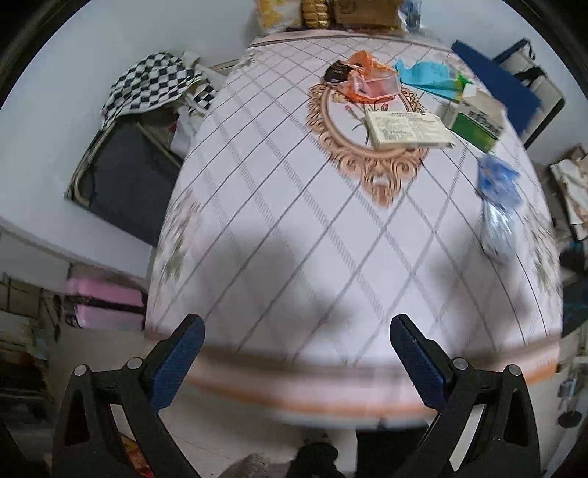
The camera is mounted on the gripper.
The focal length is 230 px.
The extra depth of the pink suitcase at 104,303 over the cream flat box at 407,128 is 43 centimeters.
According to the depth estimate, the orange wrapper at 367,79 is 30 centimeters from the camera.
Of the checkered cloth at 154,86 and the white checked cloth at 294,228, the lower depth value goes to the white checked cloth.
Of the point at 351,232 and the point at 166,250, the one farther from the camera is the point at 166,250.
